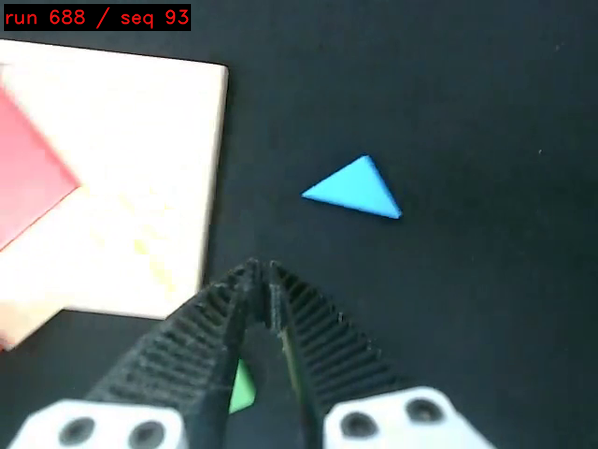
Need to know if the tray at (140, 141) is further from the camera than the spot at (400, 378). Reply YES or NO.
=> YES
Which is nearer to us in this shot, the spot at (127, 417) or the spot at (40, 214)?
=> spot at (127, 417)
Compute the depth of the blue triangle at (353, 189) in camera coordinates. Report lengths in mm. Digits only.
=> 203
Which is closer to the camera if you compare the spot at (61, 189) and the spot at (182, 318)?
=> spot at (182, 318)
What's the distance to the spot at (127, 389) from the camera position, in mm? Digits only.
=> 82
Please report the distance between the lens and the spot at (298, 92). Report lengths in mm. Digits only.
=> 207
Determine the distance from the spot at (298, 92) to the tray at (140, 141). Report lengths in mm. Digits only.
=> 81
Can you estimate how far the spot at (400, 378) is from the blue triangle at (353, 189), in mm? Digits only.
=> 127
